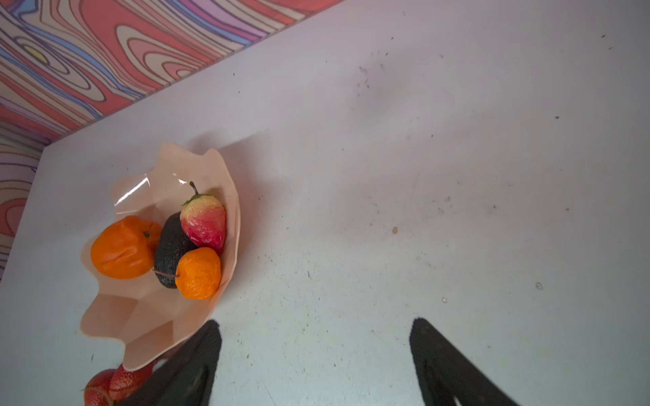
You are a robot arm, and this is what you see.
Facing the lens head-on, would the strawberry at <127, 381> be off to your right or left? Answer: right
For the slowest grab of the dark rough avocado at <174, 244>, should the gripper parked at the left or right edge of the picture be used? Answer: right
